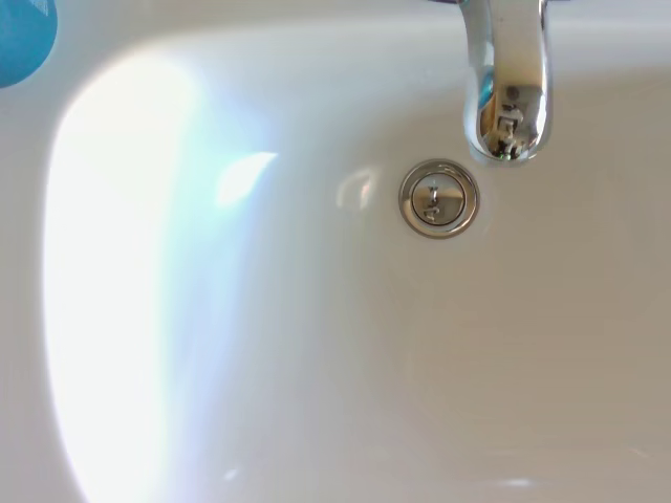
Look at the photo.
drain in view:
True
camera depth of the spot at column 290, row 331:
418 mm
